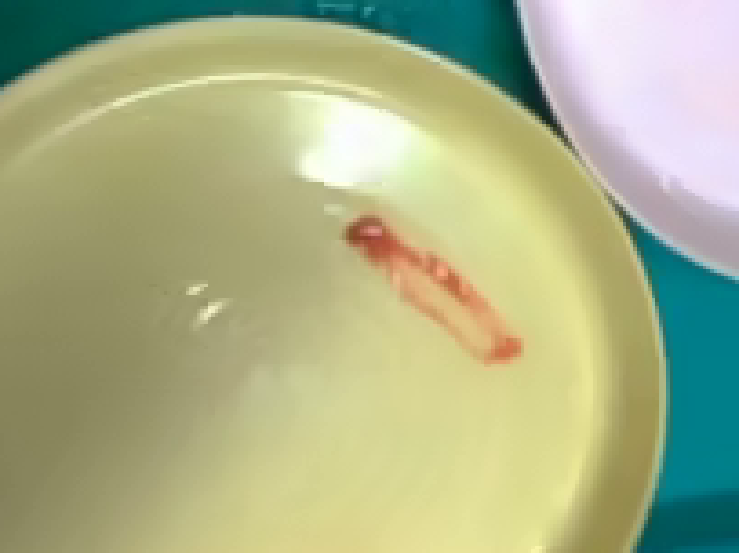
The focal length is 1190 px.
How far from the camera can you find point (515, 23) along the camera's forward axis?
0.958 feet

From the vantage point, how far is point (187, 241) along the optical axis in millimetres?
290

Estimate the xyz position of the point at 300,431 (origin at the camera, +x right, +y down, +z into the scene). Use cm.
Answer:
(-1.6, 3.9, 30.4)

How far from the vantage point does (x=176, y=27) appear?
26.9cm

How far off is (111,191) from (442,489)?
10.7 cm

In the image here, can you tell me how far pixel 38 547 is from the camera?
0.988 ft

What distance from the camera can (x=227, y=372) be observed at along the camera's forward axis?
0.299 metres

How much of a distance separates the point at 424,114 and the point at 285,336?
0.063 meters

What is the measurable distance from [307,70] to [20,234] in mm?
72

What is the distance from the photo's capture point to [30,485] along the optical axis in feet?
0.980

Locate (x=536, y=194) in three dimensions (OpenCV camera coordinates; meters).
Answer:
(0.041, -0.020, 0.291)

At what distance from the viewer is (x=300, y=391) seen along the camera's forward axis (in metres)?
0.302

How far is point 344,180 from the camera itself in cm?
29.0

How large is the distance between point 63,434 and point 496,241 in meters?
0.110

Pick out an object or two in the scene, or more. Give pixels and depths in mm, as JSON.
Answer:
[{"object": "yellow-green plate", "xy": [242, 409], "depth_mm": 302}]
